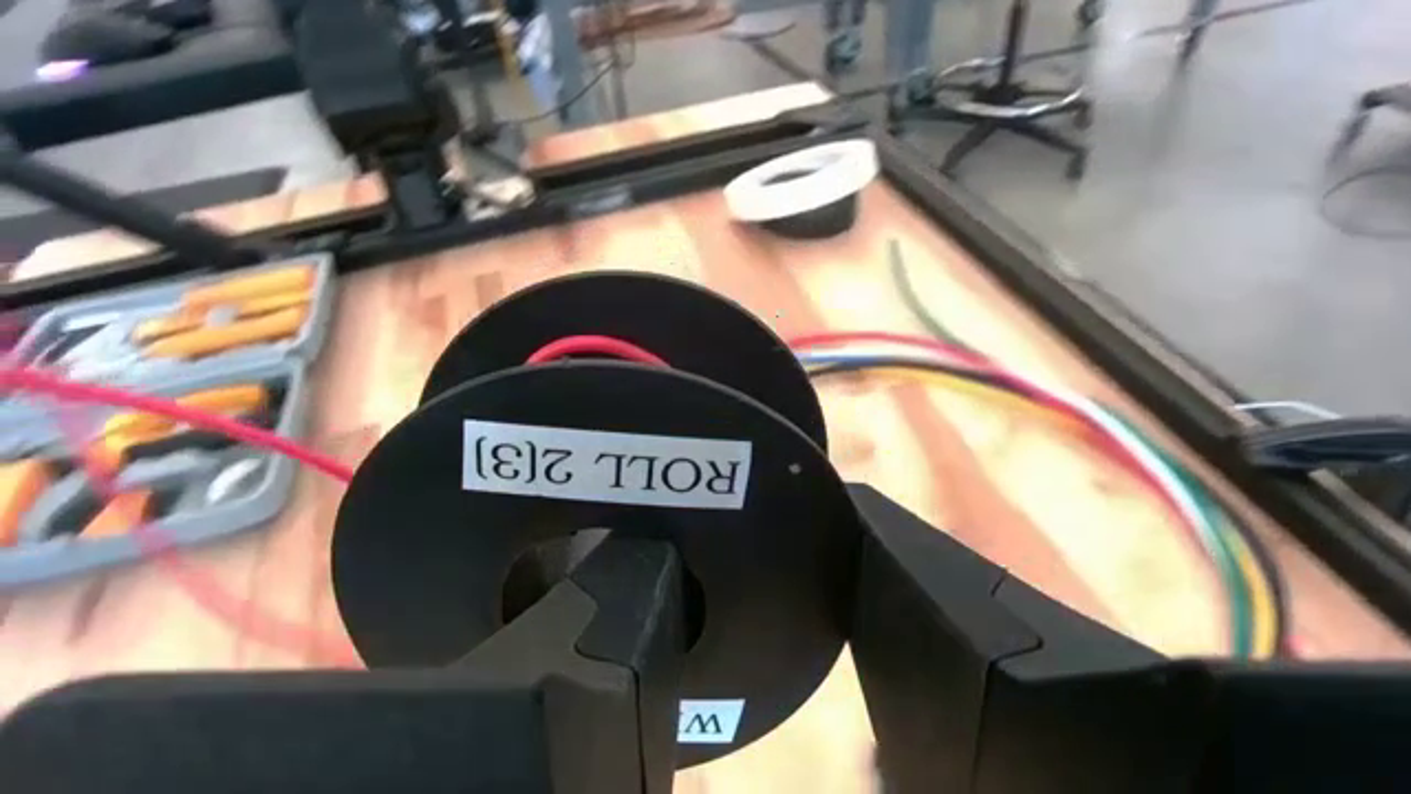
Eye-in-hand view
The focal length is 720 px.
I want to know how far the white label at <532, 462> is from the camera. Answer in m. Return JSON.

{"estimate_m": 0.083}

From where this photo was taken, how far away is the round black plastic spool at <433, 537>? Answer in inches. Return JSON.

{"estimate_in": 3.4}

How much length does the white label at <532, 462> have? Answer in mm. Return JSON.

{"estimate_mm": 33}

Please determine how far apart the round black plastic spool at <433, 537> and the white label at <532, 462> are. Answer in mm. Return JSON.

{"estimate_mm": 17}

